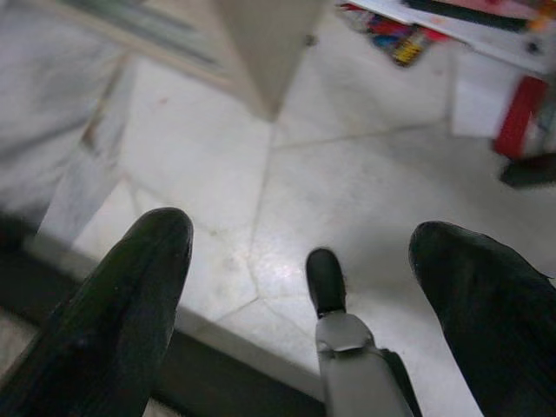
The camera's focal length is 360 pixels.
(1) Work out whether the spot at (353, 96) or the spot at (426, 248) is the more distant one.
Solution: the spot at (353, 96)
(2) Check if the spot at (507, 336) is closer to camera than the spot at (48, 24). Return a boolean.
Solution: true
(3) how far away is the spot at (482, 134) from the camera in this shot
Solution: 0.640m
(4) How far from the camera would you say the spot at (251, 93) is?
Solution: 0.574m
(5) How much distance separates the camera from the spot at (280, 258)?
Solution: 0.674m
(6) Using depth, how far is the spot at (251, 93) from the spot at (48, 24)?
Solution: 0.570m
